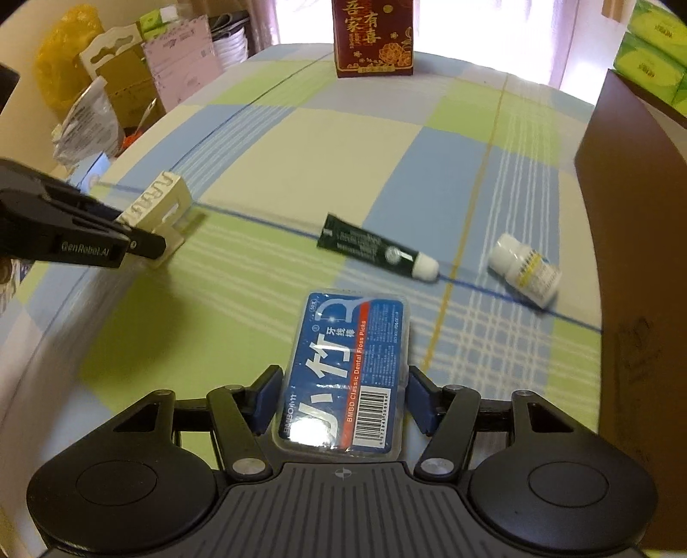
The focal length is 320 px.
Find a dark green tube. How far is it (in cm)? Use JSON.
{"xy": [375, 251], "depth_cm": 20.1}
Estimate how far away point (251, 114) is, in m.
0.324
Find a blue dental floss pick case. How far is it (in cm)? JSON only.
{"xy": [345, 368], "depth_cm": 12.8}
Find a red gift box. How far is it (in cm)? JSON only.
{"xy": [372, 36], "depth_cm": 30.1}
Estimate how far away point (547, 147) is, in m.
0.268
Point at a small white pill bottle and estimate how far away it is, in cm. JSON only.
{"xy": [526, 270], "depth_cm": 16.6}
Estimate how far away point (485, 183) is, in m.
0.238
